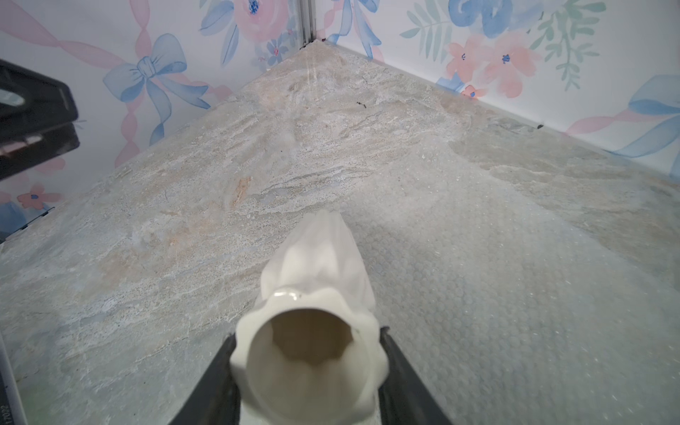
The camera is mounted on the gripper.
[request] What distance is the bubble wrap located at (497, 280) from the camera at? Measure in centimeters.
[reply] Around 28.3 cm.
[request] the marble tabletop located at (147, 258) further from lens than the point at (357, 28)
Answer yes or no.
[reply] No.
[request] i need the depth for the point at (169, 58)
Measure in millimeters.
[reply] Around 443 mm.
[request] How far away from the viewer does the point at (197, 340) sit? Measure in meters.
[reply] Around 0.262 m.
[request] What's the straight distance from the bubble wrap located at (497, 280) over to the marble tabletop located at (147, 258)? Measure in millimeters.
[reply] Around 440 mm.
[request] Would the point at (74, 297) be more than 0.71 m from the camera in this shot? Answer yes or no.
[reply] No.
